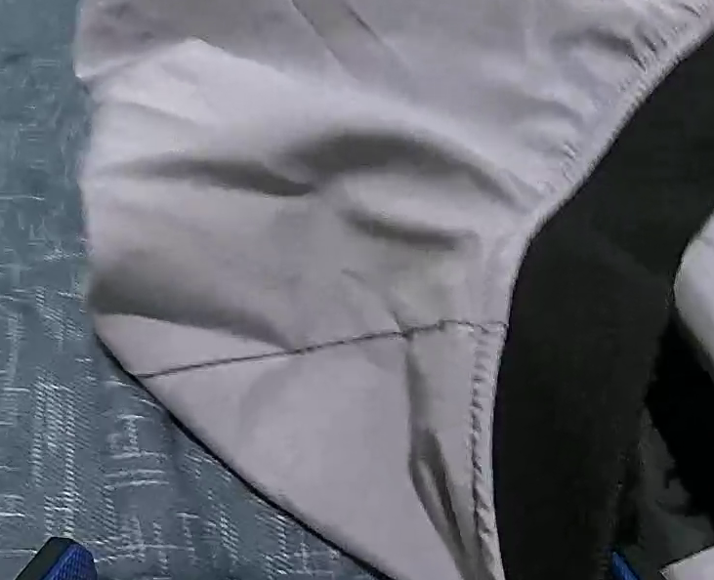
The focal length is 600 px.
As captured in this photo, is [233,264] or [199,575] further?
[233,264]

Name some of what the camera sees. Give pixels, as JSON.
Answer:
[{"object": "pale lilac jacket", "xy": [342, 108]}]

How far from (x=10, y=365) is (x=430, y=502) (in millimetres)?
117

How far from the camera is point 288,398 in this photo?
14.8 cm

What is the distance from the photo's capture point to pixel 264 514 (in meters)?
0.137

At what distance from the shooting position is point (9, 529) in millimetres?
114

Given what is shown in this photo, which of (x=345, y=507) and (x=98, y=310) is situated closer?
(x=345, y=507)

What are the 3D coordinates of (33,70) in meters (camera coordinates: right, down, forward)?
(-0.166, -0.120, 0.271)

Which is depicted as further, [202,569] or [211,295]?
[211,295]

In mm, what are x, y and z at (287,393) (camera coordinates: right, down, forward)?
(-17, 25, 148)

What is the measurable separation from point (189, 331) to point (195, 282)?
13 millimetres

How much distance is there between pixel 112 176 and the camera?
0.162 meters

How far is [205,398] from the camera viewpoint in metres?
0.150

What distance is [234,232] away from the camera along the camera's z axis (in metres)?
0.156

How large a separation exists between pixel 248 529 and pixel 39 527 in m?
0.050

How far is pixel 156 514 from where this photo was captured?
129mm

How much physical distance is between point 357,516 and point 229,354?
5.2cm

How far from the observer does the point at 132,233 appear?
0.508 feet
